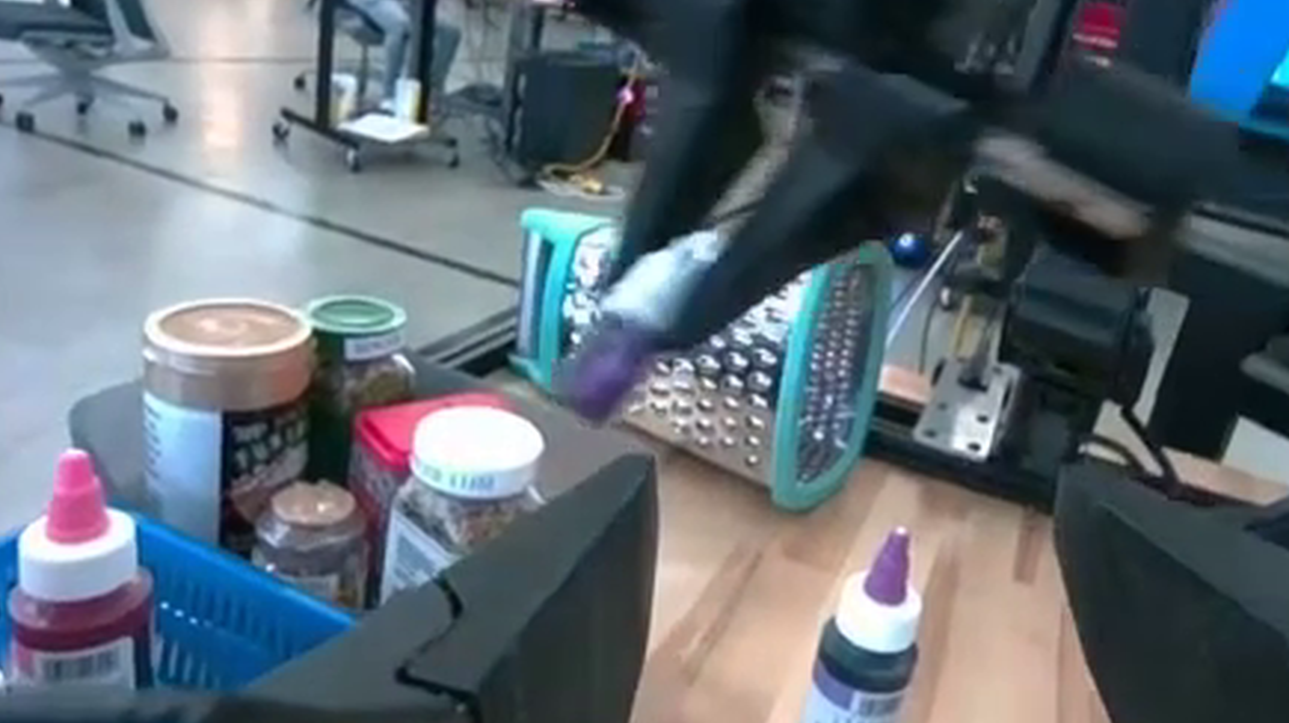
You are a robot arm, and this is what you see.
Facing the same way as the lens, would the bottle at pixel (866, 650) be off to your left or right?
right

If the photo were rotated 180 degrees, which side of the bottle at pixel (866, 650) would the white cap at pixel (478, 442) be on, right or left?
right

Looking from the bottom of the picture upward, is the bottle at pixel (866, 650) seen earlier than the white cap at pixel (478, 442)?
yes

